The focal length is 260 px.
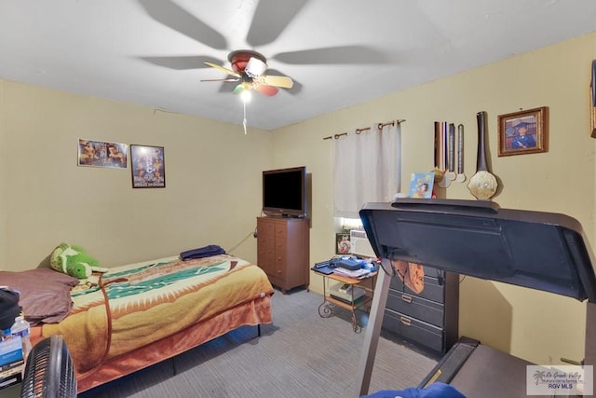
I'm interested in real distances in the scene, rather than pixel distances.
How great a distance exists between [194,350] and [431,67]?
3258 mm

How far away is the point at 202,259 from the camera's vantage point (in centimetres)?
301

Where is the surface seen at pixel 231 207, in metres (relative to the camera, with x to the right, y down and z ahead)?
(-1.02, 0.13, 3.92)

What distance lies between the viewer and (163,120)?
10.7 feet

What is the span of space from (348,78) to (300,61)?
57 centimetres

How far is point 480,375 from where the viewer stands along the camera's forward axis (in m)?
1.67

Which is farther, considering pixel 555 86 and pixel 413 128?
pixel 413 128

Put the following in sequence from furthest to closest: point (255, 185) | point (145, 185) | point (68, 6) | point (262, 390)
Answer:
point (255, 185) > point (145, 185) > point (262, 390) > point (68, 6)

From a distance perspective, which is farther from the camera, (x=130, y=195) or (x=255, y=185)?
(x=255, y=185)

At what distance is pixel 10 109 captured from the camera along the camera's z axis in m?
2.38

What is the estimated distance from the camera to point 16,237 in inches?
95.1

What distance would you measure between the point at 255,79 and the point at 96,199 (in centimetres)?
228

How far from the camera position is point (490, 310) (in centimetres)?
216

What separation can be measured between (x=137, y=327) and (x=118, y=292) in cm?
45

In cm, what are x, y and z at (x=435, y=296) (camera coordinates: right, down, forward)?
(115, 82, 213)

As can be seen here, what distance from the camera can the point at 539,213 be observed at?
28.6 inches

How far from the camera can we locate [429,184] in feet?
7.68

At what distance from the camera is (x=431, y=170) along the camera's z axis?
2.48 metres

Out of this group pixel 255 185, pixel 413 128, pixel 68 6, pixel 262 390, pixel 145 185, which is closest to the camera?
pixel 68 6

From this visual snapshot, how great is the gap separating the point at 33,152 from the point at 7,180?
32 cm

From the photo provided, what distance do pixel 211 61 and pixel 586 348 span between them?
8.39 feet

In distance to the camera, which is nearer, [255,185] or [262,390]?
[262,390]

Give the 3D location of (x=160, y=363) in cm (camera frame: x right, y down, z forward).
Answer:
(-115, 138, 214)
